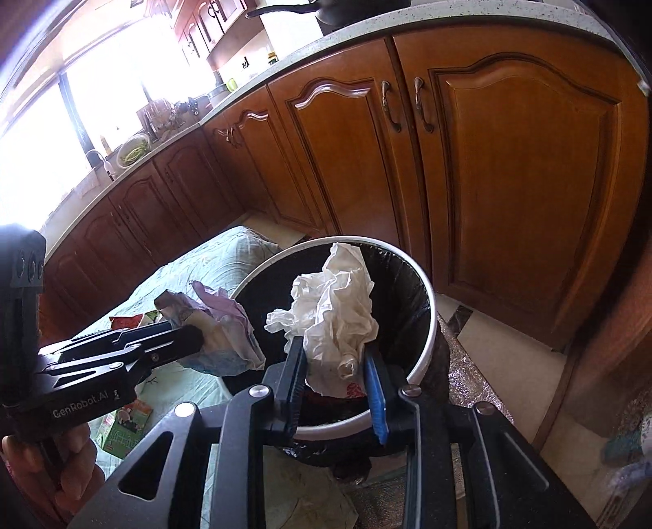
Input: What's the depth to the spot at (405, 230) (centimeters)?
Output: Looks like 66.2 cm.
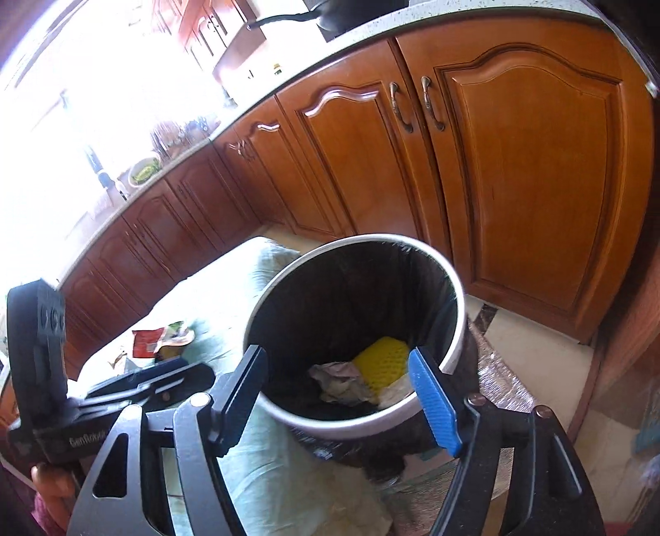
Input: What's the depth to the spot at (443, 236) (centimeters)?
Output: Looks like 61.1 cm.
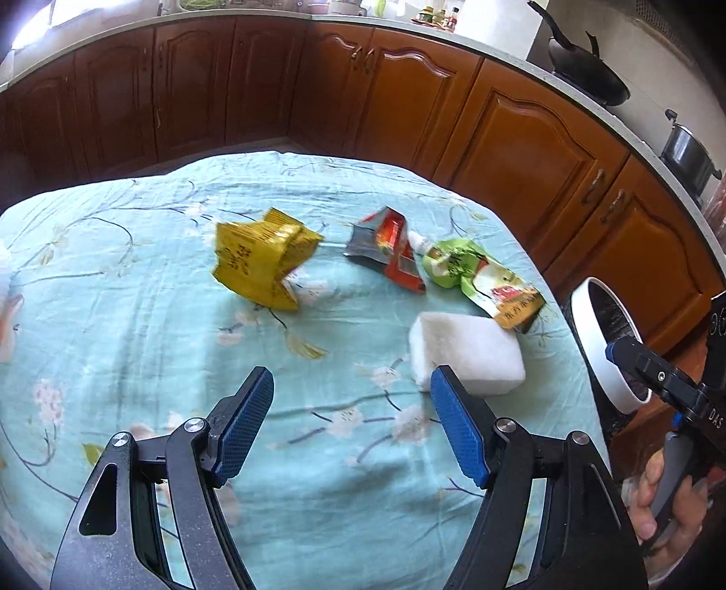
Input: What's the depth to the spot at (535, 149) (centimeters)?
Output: Looks like 53.2 cm.
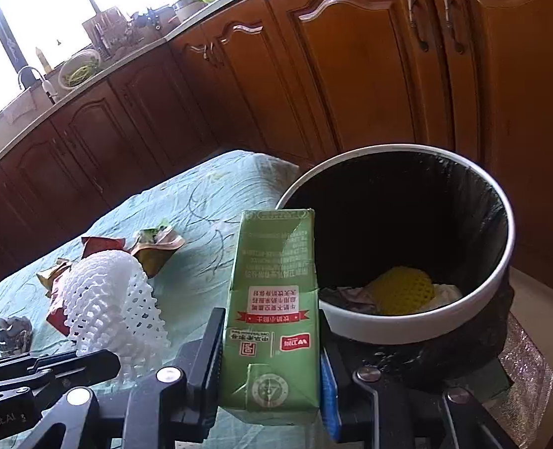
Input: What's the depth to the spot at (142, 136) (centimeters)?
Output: Looks like 147.3 cm.
